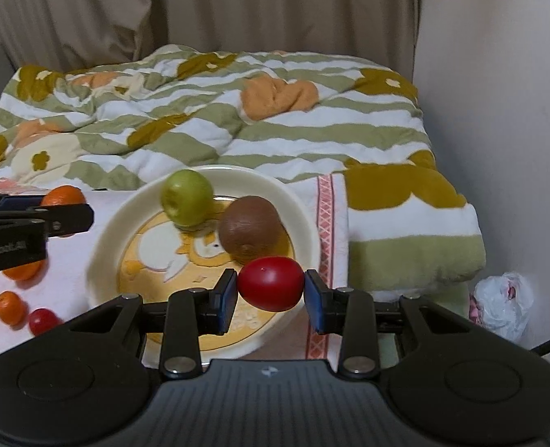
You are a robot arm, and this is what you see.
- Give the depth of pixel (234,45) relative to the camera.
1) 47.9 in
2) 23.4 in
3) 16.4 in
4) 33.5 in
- 1
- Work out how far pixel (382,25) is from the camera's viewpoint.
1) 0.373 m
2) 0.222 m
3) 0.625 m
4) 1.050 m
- 4
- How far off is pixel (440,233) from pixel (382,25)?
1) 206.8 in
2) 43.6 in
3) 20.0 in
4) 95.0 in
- 2
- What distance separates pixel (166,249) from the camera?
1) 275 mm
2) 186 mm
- 1
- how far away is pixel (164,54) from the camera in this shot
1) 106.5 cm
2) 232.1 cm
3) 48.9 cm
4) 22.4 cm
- 1
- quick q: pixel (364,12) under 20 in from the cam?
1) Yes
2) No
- 2
